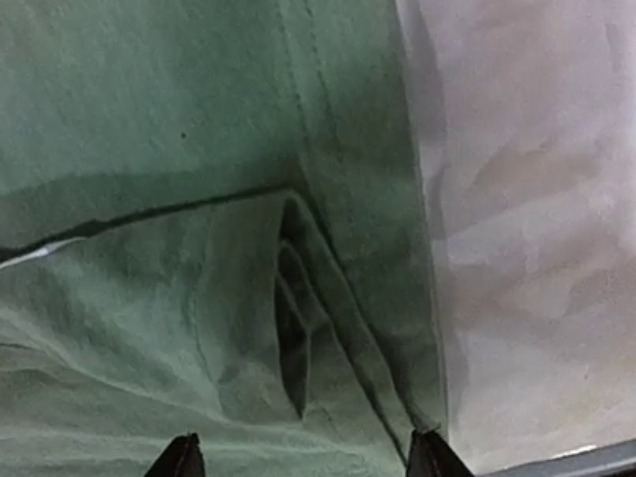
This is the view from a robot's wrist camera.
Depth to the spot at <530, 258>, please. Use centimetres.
12.5
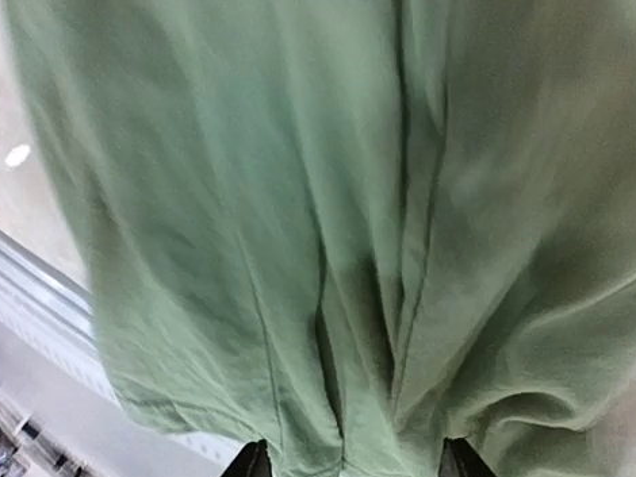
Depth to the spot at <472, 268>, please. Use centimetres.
11.5
